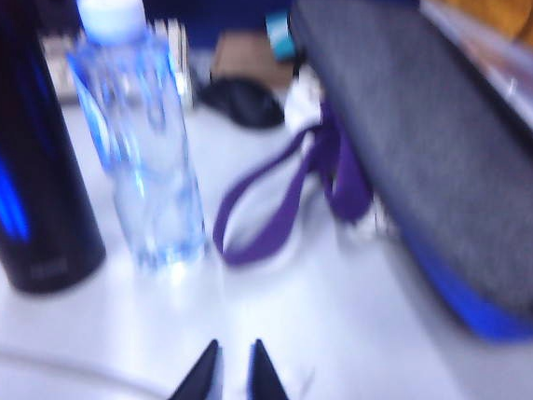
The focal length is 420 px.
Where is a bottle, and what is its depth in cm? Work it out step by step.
Location: (124, 78)
Edges: (91, 134), (180, 111)
Size in the image = sqrt((180 - 91)**2 + (134 - 111)**2) = 92 px
Actual size ~ 5.0 cm
Depth = focal length * actual size / size in the image = 420 * 5.0 / 92 = 22.8 cm
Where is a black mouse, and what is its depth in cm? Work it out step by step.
Location: (250, 105)
Edges: (233, 119), (256, 82)
Size in the image = sqrt((256 - 233)**2 + (119 - 82)**2) = 44 px
Actual size ~ 5.2 cm
Depth = focal length * actual size / size in the image = 420 * 5.2 / 44 = 49.6 cm
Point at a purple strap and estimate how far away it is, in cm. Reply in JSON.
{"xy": [329, 158], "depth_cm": 34.3}
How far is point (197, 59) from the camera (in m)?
0.674
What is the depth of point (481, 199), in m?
0.253
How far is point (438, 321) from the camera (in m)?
0.264
